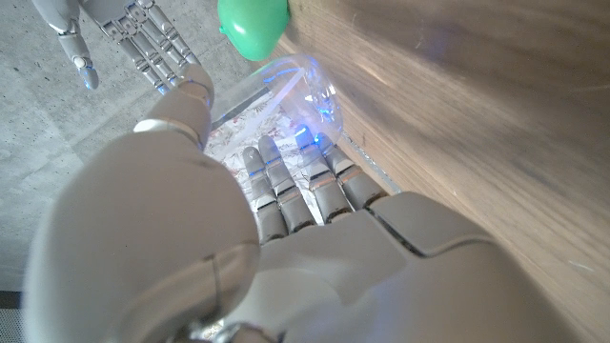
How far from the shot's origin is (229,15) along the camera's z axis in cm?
22.0

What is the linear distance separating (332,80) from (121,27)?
0.308 m

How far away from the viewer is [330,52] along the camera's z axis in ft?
0.702

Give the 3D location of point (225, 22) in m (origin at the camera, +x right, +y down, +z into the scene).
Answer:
(-0.079, -0.150, 0.226)

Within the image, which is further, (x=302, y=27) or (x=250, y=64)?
(x=250, y=64)

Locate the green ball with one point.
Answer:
[254, 23]

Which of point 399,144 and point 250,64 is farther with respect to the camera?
point 250,64

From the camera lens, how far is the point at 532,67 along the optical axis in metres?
0.080

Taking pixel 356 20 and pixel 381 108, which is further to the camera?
pixel 381 108

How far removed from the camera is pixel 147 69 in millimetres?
335

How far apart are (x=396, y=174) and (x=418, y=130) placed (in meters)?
0.083

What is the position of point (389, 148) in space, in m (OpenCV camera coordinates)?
(0.089, -0.026, 0.214)

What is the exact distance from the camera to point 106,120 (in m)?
0.780

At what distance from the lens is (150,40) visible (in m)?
0.331

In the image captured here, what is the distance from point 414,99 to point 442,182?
66 millimetres

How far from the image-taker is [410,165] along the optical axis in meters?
0.195

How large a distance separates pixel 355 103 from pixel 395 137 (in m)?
0.056

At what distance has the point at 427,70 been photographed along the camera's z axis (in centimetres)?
12.2
